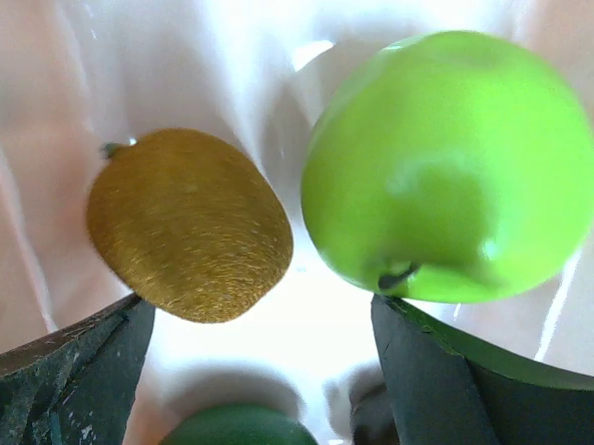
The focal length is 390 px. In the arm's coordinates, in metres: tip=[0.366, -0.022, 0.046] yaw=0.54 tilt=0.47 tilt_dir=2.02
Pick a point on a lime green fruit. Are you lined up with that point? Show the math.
Lime green fruit: at (475, 165)
Going straight down, the gripper lands at: (261, 267)
Gap right in the picture: about 0.052 m
Gap up in the picture: about 0.057 m
Picture right, in the arm's axes = (cos(yaw), sin(yaw)) = (cos(0.54), sin(0.54)) = (0.858, 0.514)
Picture up, in the arm's axes = (-sin(yaw), cos(yaw)) = (-0.514, 0.858)
Move = gap right * picture right + gap up * picture up = 0.052 * (0.858, 0.514) + 0.057 * (-0.514, 0.858) = (0.015, 0.076) m
Goal = tip + move = (0.366, -0.022) + (0.015, 0.076) = (0.381, 0.054) m
Distance to move = sqrt(0.015^2 + 0.076^2) = 0.077 m
Lined up (within 0.02 m)? 0.077 >= 0.02, so no
